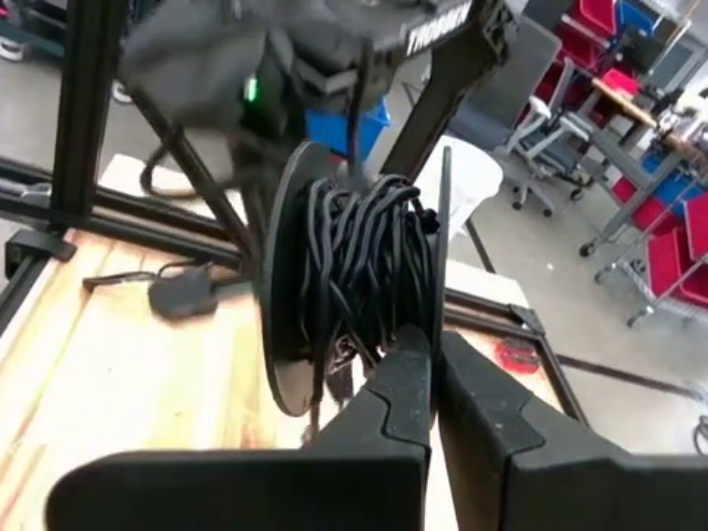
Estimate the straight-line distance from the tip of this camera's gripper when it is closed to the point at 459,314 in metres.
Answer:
0.686

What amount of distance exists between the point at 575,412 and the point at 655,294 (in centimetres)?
266.5

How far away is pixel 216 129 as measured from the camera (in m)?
0.248

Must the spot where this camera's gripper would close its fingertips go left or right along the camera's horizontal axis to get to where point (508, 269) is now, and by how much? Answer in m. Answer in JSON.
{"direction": "right", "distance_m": 0.905}

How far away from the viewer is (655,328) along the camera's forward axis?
3.053 metres

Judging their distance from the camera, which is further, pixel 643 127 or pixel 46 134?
pixel 643 127

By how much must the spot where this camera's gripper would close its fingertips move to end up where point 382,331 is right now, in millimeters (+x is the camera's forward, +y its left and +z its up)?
(13, 11, 2)

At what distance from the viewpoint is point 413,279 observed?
0.118 m

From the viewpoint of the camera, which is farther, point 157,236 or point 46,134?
point 46,134

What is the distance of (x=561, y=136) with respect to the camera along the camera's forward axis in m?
3.568

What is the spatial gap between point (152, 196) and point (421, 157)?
0.378m

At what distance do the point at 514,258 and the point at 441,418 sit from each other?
118.32 inches

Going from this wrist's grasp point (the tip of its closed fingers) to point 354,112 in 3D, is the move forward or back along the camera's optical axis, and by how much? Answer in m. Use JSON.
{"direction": "forward", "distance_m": 0.196}

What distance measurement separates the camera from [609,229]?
3408mm

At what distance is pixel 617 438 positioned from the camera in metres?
2.019

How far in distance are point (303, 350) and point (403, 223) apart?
0.043 meters

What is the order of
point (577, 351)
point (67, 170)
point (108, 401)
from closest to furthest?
point (108, 401), point (67, 170), point (577, 351)

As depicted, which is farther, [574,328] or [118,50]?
[574,328]

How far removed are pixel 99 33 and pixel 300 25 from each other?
265 mm

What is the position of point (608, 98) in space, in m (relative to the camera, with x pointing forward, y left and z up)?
(3.747, -2.079, 1.367)

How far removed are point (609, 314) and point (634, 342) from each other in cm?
22.8

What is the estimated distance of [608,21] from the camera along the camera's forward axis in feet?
13.440

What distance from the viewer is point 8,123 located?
1.850 meters

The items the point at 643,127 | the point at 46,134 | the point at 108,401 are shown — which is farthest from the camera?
the point at 643,127

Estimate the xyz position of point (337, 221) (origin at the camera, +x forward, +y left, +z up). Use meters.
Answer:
(0.125, 0.004, 0.011)

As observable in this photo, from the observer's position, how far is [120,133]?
2.094 metres

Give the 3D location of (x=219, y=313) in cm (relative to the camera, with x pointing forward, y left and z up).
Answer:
(58.7, 16.1, -5.8)
